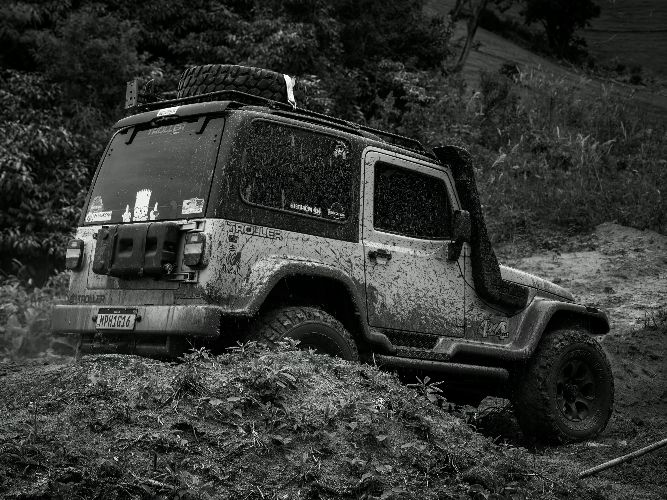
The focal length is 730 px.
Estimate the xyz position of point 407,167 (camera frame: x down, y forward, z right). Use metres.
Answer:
(-0.62, 5.53, 0.56)

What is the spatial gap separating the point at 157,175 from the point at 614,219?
10.2m

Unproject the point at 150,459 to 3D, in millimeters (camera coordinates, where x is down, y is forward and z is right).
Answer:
(938, 3251, -820)

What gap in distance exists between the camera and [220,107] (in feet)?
15.0

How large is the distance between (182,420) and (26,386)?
1.47 meters

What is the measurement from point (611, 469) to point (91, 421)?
3.55 m

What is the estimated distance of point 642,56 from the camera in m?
18.2

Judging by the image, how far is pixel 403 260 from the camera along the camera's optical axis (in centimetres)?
530

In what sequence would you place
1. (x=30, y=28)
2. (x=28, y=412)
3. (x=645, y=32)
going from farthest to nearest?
(x=645, y=32)
(x=30, y=28)
(x=28, y=412)

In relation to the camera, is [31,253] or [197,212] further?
[31,253]

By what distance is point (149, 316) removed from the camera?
172 inches

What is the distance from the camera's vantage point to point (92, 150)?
12.4m

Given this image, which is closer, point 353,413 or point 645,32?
point 353,413

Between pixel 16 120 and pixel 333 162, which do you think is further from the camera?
pixel 16 120

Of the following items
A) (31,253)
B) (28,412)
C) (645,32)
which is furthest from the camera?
(645,32)

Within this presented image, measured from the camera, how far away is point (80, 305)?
4.90 m

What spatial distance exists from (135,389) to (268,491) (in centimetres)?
99

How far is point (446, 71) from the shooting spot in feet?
62.8

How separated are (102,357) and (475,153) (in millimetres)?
12670

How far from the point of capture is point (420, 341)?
211 inches

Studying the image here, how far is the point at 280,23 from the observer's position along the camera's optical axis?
47.4 ft

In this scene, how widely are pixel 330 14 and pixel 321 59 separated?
80.9 inches

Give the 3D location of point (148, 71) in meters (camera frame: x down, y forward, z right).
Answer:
(-3.32, 13.45, -3.43)
